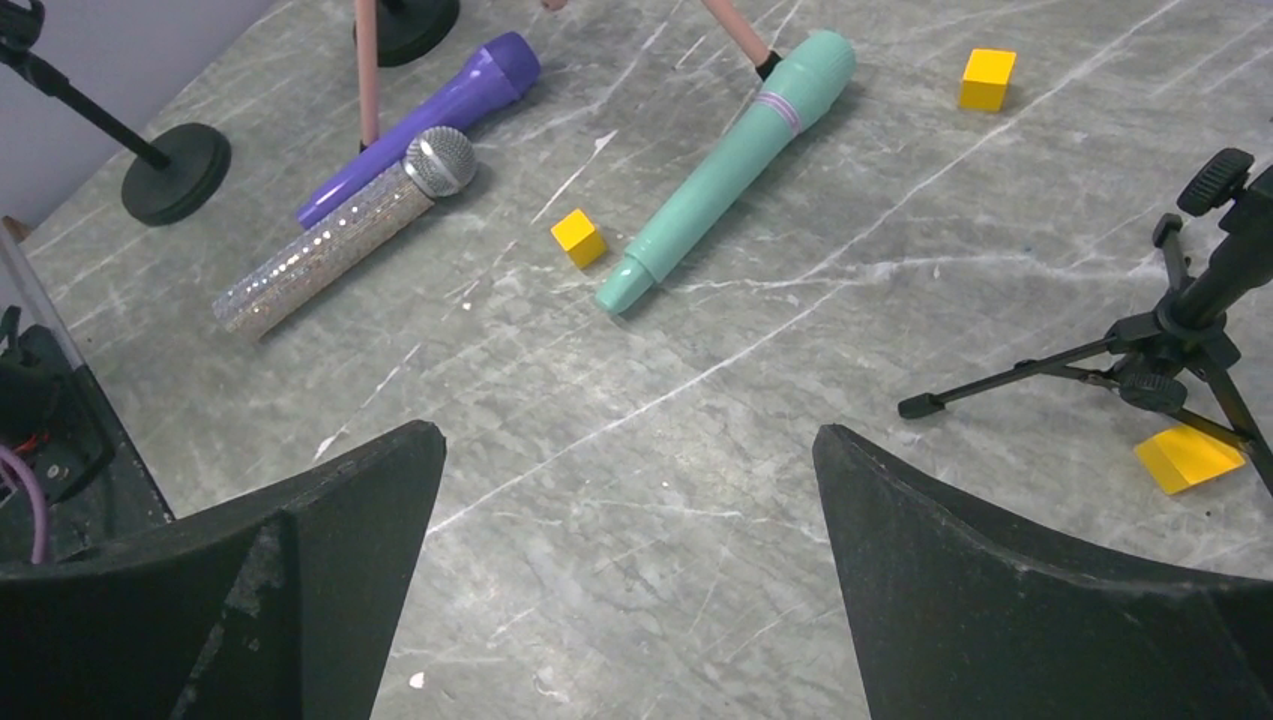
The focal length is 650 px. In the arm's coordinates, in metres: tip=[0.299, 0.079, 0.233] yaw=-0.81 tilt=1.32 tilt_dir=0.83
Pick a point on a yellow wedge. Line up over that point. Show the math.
Yellow wedge: at (1186, 455)
Where the gripper would land: (757, 566)
Error right in the picture ≈ 0.199 m
Error up in the picture ≈ 0.037 m
Picture right, in the arm's axes = (cos(yaw), sin(yaw)) = (cos(-0.81), sin(-0.81)) = (0.689, -0.724)
Picture up, in the arm's axes = (-sin(yaw), cos(yaw)) = (0.724, 0.689)
Move = error right · picture right + error up · picture up = 0.199 · (0.689, -0.724) + 0.037 · (0.724, 0.689) = (0.164, -0.119) m
Target = tip + move = (0.299, 0.079) + (0.164, -0.119) = (0.463, -0.040) m
Distance to move = √(0.164² + (-0.119)²) = 0.203 m
Lined up already (within 0.02 m)? 0.203 ≥ 0.02, so no
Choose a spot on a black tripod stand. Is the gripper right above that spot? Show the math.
Black tripod stand: at (1186, 332)
Where the gripper would land: (757, 566)
Error right in the picture ≈ 0.184 m
Error up in the picture ≈ 0.070 m
Picture right, in the arm's axes = (cos(yaw), sin(yaw)) = (cos(-0.81), sin(-0.81)) = (0.689, -0.724)
Picture up, in the arm's axes = (-sin(yaw), cos(yaw)) = (0.724, 0.689)
Move = error right · picture right + error up · picture up = 0.184 · (0.689, -0.724) + 0.070 · (0.724, 0.689) = (0.177, -0.085) m
Target = tip + move = (0.299, 0.079) + (0.177, -0.085) = (0.476, -0.006) m
Distance to move = √(0.177² + (-0.085)²) = 0.196 m
Lined up (within 0.02 m)? 0.196 ≥ 0.02, so no
